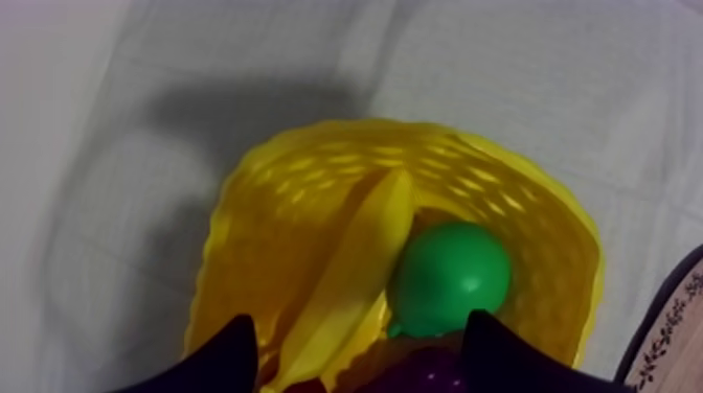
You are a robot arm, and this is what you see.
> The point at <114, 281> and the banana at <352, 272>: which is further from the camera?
the point at <114, 281>
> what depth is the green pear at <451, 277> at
8.8 in
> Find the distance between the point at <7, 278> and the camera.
11.2 in
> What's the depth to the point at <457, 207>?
9.6 in
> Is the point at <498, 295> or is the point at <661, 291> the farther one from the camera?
the point at <661, 291>
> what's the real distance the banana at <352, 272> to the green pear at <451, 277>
2.3 in
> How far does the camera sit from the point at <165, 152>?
12.4 in
